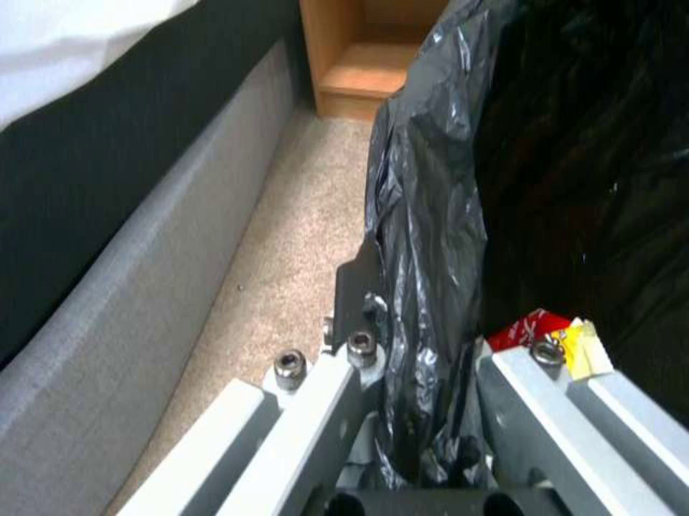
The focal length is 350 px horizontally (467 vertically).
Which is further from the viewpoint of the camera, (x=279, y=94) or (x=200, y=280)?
(x=279, y=94)

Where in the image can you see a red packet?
(528, 332)

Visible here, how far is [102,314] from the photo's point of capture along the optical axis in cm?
37.1

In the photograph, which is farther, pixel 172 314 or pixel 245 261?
pixel 245 261

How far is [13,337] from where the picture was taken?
1.065ft

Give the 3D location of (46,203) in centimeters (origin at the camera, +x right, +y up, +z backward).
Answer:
(-28.8, 4.2, -33.1)

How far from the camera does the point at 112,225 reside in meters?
0.401

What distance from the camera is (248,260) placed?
616 mm

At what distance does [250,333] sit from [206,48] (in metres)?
0.315

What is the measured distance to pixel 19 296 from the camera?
0.325m

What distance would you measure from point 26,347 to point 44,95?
18.1cm

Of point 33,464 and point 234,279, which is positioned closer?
point 33,464

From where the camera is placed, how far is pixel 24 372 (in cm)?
32.4

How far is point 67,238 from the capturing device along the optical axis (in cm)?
35.6

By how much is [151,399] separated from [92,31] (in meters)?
0.324

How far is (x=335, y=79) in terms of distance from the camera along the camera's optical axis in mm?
814

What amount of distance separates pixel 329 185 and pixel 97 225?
1.359 feet

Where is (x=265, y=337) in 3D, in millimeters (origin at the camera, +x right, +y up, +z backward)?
(-117, -85, -516)
